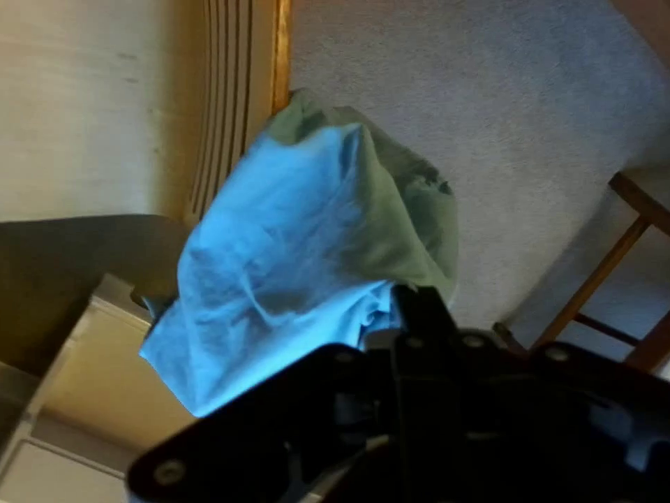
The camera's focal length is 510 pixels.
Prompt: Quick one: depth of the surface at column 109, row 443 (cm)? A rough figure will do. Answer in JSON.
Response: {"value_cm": 121}

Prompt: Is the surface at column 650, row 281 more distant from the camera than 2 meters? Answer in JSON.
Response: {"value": false}

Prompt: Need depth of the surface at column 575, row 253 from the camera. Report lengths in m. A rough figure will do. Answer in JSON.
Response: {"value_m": 1.27}

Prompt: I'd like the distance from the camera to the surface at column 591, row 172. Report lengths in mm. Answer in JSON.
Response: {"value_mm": 1188}

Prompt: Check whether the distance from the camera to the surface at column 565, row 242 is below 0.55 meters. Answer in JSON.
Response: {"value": false}

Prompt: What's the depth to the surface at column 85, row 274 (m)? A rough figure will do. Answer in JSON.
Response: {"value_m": 1.15}

